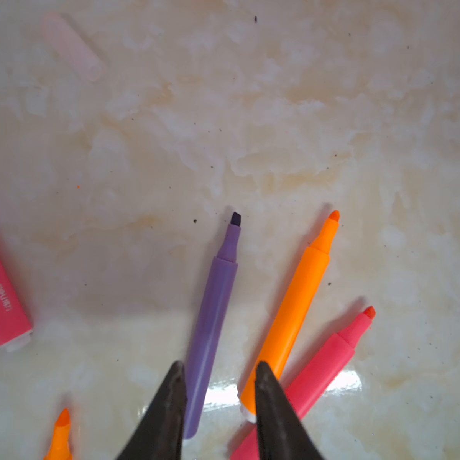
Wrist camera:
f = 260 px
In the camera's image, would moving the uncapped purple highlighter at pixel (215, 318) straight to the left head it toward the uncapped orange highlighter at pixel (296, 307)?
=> no
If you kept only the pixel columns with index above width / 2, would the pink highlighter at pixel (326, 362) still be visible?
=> yes
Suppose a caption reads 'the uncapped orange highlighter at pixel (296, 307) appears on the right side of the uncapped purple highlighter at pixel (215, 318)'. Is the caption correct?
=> yes
